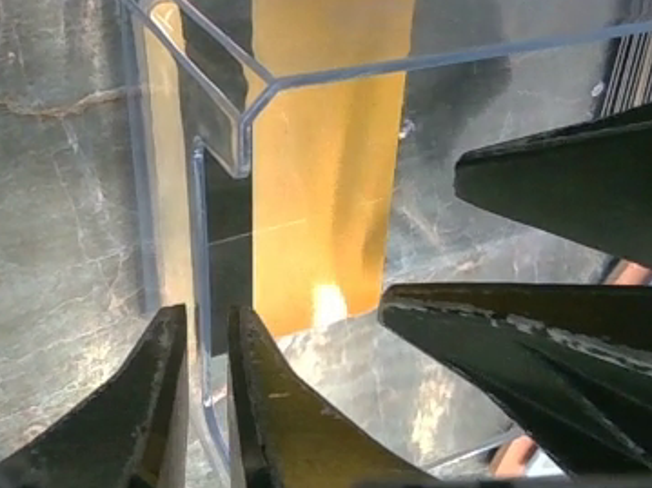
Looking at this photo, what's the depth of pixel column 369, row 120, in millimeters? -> 180mm
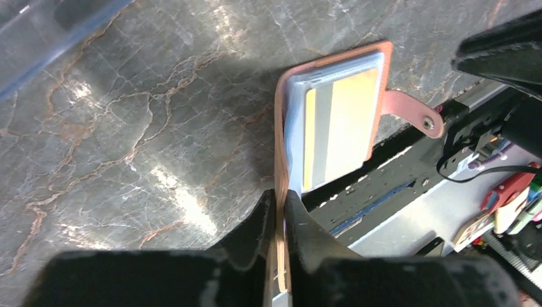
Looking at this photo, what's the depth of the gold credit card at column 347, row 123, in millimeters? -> 210mm
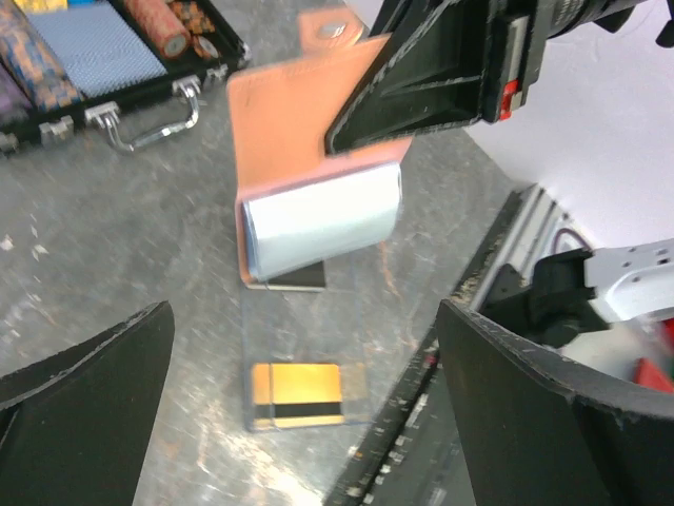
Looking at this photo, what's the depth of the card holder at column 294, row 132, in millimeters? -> 214mm
